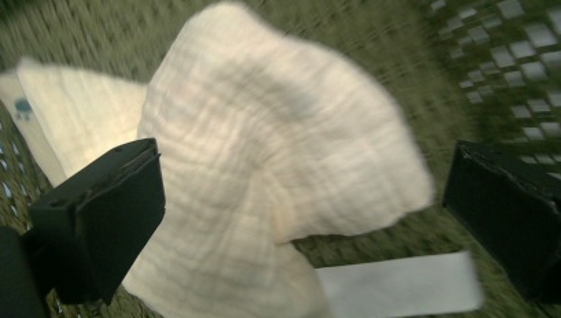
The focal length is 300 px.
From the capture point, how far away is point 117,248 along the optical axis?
0.229ft

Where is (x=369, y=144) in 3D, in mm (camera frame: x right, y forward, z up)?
(48, 158, 8)

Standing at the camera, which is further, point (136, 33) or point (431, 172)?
point (136, 33)

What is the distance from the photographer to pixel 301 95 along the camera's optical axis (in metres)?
0.155

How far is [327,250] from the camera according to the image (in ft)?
0.570

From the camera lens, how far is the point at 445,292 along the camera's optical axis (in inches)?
6.49

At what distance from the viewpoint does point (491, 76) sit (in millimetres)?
145

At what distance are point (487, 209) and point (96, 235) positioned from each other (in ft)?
0.304

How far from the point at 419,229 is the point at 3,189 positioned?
244mm

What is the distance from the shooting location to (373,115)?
0.156 metres

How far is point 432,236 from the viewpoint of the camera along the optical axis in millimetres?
169

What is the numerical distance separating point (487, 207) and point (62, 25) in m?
0.251

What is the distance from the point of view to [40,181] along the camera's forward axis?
0.612ft

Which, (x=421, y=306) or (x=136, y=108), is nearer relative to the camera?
(x=421, y=306)

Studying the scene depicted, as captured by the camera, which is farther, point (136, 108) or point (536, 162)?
point (136, 108)

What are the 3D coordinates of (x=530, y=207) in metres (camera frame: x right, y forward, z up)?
(0.054, 0.063, -0.010)

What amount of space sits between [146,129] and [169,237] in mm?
65

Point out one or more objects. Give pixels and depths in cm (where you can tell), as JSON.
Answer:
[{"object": "cloth", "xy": [268, 130]}, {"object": "flat white strip", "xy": [397, 284], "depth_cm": 16.8}]
